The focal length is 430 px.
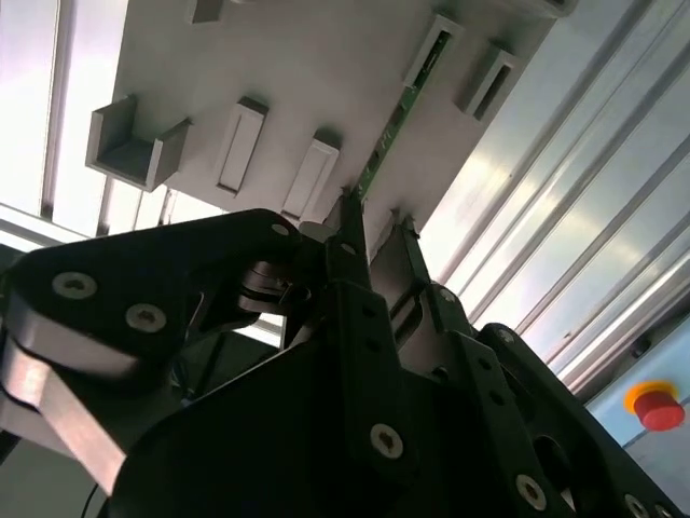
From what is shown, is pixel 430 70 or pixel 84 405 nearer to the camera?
pixel 84 405

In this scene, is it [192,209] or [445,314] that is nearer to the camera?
[445,314]

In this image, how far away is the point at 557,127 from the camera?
0.254m

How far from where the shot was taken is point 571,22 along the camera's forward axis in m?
0.225

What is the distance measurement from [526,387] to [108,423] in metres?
0.092

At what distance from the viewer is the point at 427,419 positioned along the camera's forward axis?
0.270ft

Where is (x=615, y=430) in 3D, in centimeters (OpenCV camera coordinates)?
(21.8, 14.0, 33.9)

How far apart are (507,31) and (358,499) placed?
23.9 cm

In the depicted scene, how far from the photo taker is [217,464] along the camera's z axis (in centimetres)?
5.8

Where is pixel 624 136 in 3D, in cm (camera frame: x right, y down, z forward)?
(17.0, -7.2, 25.5)

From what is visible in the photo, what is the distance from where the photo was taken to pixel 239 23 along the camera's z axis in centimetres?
22.7

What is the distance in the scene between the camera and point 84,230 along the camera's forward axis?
0.308m

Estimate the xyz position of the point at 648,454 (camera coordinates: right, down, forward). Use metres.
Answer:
(0.259, 0.169, 0.359)

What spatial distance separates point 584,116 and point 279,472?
267 mm

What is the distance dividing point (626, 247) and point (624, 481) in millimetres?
258

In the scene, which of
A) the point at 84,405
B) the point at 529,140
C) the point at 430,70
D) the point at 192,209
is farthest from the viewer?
the point at 192,209

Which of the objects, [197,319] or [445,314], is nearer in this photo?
[197,319]

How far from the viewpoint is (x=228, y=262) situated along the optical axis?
9.6 cm

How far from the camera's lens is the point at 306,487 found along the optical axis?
0.061m

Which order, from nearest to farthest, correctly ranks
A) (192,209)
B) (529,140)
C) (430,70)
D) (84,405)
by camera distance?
(84,405), (430,70), (529,140), (192,209)

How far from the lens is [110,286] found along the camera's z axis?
74 mm

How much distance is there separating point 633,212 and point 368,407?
28.7 centimetres

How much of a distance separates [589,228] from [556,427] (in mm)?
230
